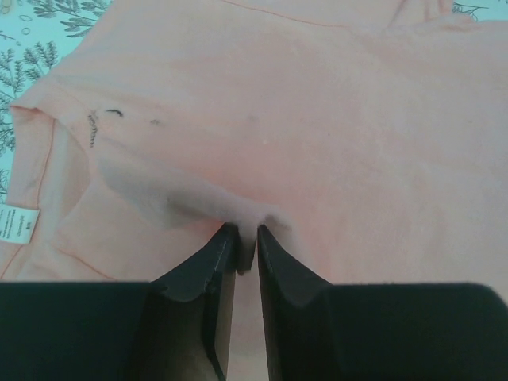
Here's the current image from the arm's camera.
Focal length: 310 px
**Question:** Fingertips to the white label at <18, 221>, what's the distance? Reply in plain English.
**Answer:** 7.2 inches in a straight line.

**Question:** Fingertips to the salmon-pink t-shirt at <341, 123>, what's the distance? Reply in plain English.
**Answer:** 4.3 inches in a straight line.

